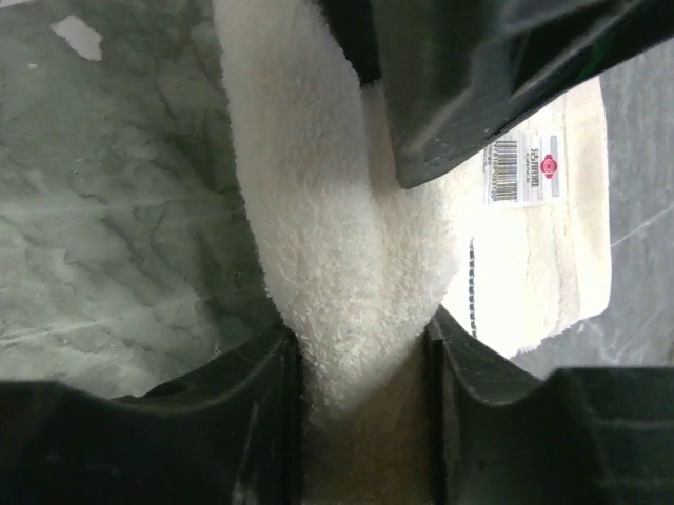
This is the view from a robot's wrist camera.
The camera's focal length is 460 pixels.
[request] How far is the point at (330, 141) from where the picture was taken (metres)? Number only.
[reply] 0.105
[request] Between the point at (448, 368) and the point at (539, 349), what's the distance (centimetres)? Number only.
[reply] 21.7
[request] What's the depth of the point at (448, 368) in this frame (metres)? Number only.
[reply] 0.084
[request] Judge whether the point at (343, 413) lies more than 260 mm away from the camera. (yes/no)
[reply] no
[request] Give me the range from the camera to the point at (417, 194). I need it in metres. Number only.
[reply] 0.111
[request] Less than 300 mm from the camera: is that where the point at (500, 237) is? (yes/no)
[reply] yes
